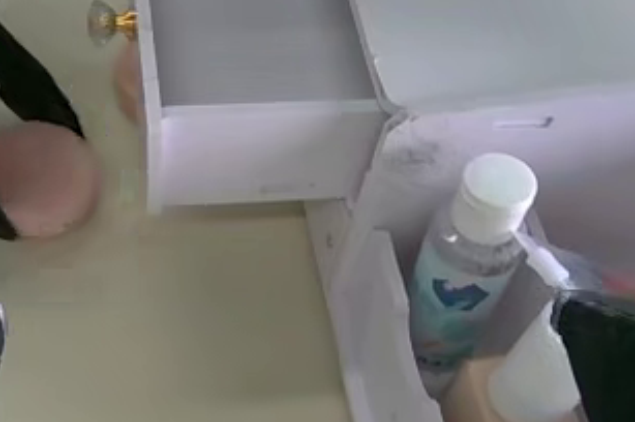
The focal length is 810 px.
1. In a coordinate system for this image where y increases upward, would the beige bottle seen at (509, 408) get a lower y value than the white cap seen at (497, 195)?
yes
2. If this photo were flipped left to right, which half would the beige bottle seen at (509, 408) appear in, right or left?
left
